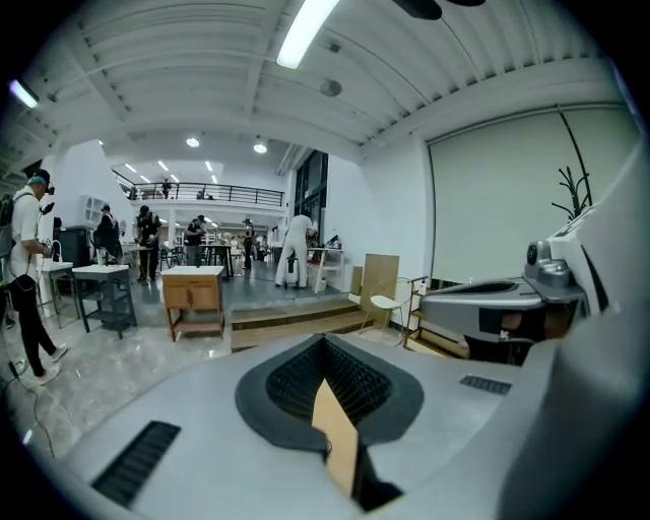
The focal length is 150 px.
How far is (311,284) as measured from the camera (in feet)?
9.539

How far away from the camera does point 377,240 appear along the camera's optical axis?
2.298 m

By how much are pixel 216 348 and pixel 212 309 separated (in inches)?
16.08

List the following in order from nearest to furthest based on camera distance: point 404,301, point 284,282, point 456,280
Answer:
point 456,280 → point 404,301 → point 284,282

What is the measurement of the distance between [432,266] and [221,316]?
2.604m

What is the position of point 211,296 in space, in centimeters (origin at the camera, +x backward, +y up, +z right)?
(-132.6, -36.7, -113.1)

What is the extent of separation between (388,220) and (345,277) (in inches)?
47.23

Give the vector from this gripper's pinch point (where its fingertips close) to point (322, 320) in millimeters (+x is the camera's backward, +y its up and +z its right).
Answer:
(-1851, -753, -38)

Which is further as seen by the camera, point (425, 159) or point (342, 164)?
point (342, 164)

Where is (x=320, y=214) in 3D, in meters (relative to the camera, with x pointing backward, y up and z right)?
(-4.724, 1.404, -0.135)

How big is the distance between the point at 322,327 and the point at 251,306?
3.194 ft

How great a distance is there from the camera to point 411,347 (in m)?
1.394

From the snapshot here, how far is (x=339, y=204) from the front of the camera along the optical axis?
323.1 centimetres

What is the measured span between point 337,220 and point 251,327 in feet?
8.555

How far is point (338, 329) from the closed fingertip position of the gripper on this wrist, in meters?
1.844

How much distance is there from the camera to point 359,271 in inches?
103.15

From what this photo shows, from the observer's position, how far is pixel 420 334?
1.560 metres

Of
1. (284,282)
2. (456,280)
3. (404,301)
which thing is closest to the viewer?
(456,280)

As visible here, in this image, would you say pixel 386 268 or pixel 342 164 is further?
pixel 342 164

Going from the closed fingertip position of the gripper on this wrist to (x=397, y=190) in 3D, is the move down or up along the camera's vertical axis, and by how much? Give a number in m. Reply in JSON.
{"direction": "up", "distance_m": 1.017}

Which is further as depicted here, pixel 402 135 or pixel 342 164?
pixel 342 164

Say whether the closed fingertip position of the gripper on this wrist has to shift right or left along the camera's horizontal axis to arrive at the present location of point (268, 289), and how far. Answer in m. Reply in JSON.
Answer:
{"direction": "left", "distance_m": 0.975}

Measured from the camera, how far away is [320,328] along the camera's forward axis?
5.734 ft

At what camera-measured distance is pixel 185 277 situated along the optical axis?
3.910 feet

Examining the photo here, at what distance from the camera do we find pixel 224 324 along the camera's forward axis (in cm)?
163.0

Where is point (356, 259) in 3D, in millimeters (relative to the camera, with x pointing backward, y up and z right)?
(-2715, 1, 574)

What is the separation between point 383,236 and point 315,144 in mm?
1761
